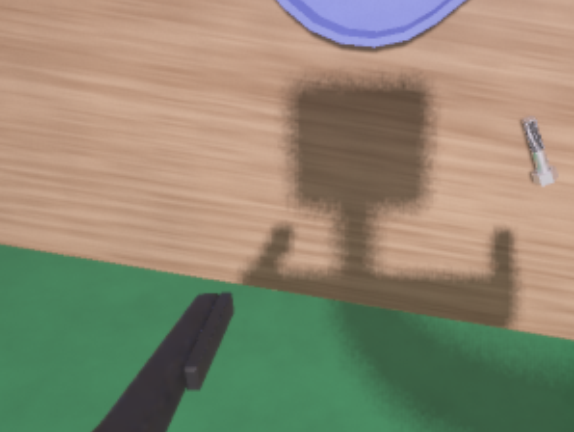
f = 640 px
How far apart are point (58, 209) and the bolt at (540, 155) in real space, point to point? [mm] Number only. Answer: 190
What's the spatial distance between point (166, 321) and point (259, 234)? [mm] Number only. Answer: 407
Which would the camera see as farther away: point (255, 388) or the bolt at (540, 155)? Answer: point (255, 388)
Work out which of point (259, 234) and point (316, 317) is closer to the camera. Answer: point (259, 234)
